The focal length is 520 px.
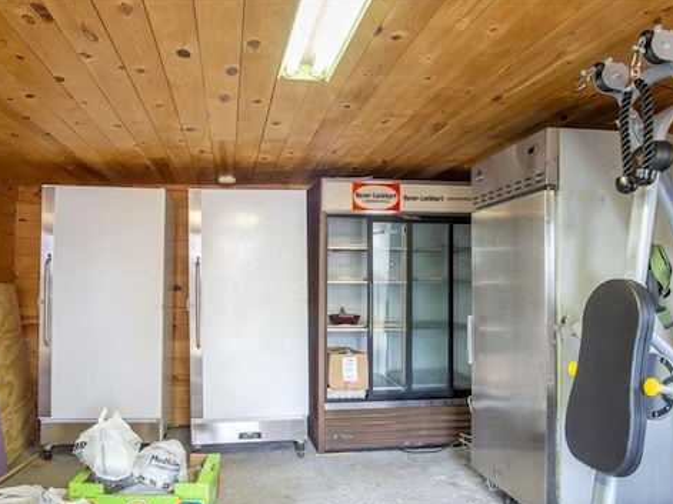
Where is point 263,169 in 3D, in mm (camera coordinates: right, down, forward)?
(-537, -609, 3852)

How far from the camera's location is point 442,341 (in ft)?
13.2

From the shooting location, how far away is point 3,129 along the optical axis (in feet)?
8.73

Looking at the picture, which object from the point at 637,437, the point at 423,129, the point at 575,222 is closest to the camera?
the point at 637,437

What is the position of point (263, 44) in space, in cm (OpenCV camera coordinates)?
(-24, -68, 171)

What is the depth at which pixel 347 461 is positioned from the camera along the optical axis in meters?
3.50

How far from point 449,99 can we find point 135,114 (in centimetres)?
145

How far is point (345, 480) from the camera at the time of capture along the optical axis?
319cm

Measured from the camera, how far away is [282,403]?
3687 mm

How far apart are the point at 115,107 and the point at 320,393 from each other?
2.26 metres

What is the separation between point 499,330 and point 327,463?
59.8 inches

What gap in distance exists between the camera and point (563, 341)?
2.32m

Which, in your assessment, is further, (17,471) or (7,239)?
(7,239)

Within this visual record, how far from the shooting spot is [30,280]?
4.04 meters

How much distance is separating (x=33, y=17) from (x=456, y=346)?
131 inches

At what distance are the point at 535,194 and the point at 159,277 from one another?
2500 millimetres

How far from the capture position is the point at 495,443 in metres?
2.81

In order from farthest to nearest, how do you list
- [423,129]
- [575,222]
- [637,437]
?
1. [423,129]
2. [575,222]
3. [637,437]

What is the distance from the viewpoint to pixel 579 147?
93.1 inches

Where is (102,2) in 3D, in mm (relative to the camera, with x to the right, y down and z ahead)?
(-645, -688, 1433)

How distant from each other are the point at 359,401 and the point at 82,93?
2.59m

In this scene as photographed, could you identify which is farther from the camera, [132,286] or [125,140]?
[132,286]

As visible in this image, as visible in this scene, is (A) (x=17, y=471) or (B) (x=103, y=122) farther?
(A) (x=17, y=471)
